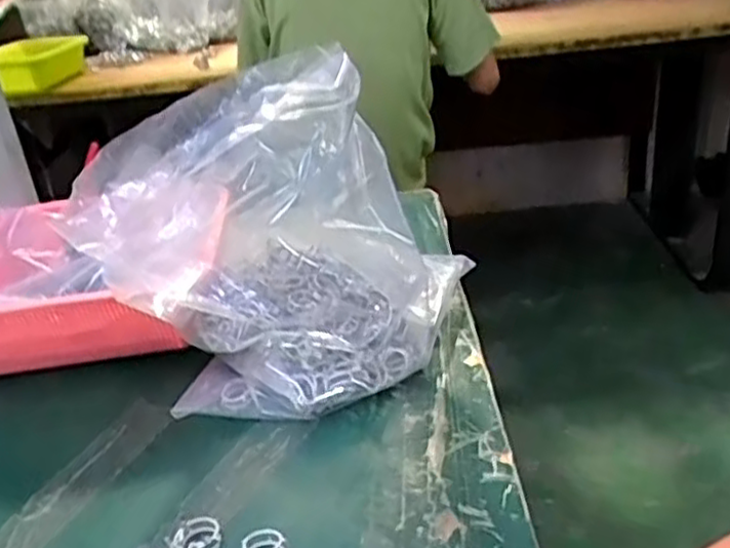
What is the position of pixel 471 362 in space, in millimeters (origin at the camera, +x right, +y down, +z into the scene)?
(81, 68, 570)

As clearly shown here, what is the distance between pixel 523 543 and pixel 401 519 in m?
0.071

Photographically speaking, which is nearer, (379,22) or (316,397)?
(316,397)

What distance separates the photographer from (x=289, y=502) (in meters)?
0.464

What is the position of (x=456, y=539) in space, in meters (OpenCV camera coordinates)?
(0.052, 0.151, 0.424)

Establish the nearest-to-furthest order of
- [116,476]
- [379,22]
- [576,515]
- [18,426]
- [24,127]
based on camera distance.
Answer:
[116,476], [18,426], [379,22], [576,515], [24,127]

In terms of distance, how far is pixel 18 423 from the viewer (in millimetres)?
569

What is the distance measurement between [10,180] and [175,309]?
0.312 metres

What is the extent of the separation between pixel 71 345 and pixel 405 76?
67.8cm

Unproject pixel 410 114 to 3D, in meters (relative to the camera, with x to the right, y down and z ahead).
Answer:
(0.071, -0.248, 1.161)

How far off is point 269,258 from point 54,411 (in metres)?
0.204

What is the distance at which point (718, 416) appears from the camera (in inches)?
58.63

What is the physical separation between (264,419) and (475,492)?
165 mm

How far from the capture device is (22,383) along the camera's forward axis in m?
0.616

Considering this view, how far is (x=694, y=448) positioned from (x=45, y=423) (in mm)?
1243

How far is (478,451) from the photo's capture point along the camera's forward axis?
19.12 inches

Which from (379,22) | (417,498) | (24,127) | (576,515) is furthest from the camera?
(24,127)

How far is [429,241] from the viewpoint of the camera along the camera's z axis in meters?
0.729

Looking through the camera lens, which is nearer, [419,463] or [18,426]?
[419,463]

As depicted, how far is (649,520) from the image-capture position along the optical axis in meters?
1.290

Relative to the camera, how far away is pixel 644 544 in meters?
1.246

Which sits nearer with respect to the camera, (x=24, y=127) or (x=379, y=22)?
(x=379, y=22)

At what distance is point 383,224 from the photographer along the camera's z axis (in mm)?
557
